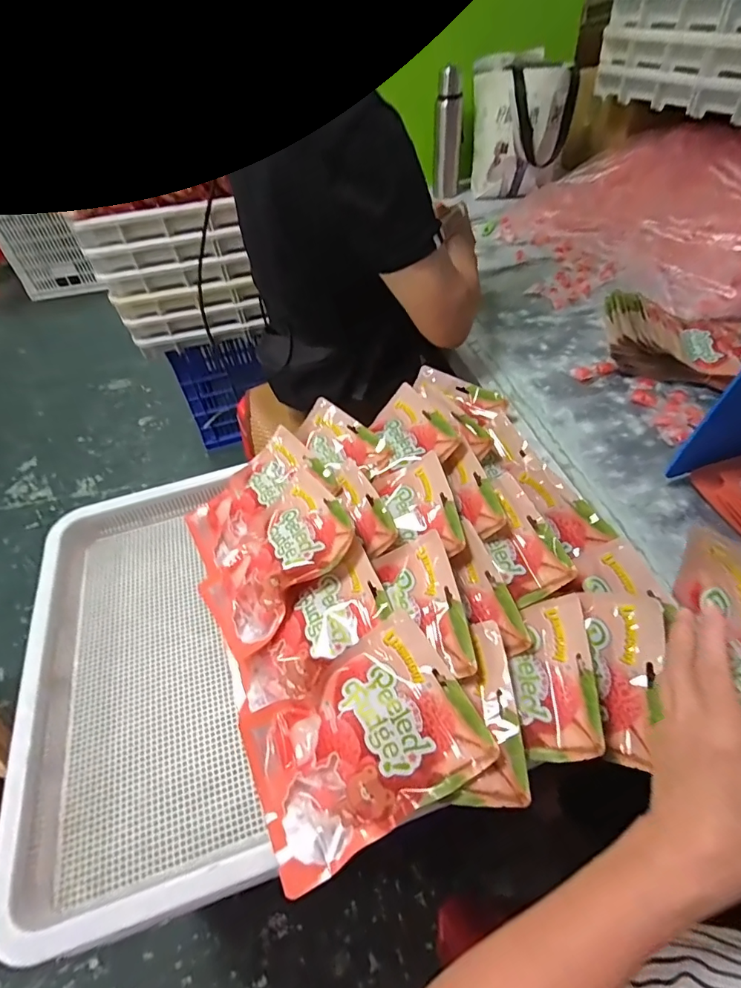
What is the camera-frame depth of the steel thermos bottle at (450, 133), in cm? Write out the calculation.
Opposite edges: (450, 64), (447, 199)
Real size parallel to the image plane ~ 36.6 cm
Size in the image = sqrt((450 - 447)**2 + (199 - 64)**2) = 135 px
Focal length ~ 450 px
Distance from the camera = focal length * real size / size in the image = 450 * 36.6 / 135 = 122.0 cm
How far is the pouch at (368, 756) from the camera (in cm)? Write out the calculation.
Opposite edges: (264, 819), (466, 694)
Real size parallel to the image plane ~ 22.1 cm
Size in the image = sqrt((466 - 264)**2 + (819 - 694)**2) = 238 px
Distance from the camera = focal length * real size / size in the image = 450 * 22.1 / 238 = 41.8 cm
